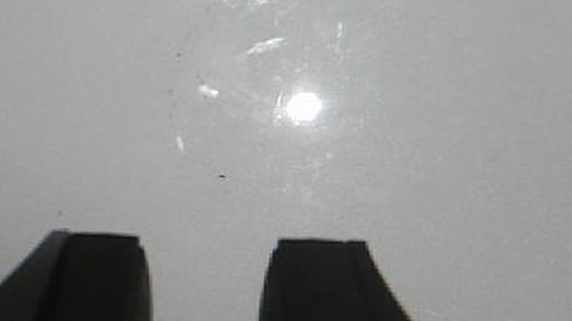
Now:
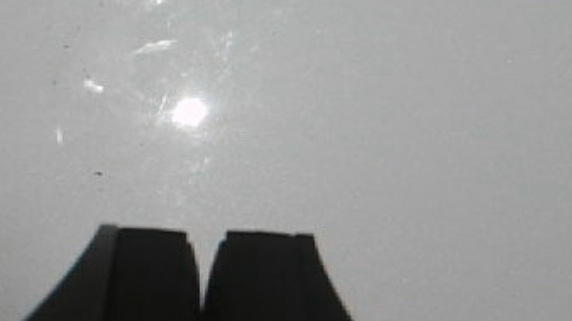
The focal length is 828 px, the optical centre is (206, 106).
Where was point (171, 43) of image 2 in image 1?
[282, 40]
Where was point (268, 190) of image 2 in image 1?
[395, 179]
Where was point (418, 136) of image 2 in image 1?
[551, 110]
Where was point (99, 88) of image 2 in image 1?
[213, 92]
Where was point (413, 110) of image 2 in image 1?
[543, 84]
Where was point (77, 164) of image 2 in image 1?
[199, 169]
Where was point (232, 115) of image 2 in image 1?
[350, 107]
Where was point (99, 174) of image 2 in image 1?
[222, 178]
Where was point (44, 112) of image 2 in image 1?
[163, 121]
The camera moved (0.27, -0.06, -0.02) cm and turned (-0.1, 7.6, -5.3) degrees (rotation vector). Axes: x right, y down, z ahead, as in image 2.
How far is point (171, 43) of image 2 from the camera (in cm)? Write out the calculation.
Same point in image 1: (282, 40)
Lens distortion: small
With the camera's turn undone = (282, 40) rotated by (0.1, -7.6, 5.3) degrees = (178, 41)
Disparity in x = 178 - 171 = 7 px, too small to triangulate
Depth by eye ~ 39.4 cm
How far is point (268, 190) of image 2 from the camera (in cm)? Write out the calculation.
Same point in image 1: (395, 179)
Lens distortion: small
With the camera's turn undone = (395, 179) rotated by (0.1, -7.6, 5.3) degrees = (275, 188)
Disparity in x = 275 - 268 = 7 px, too small to triangulate
Depth by eye ~ 35.2 cm
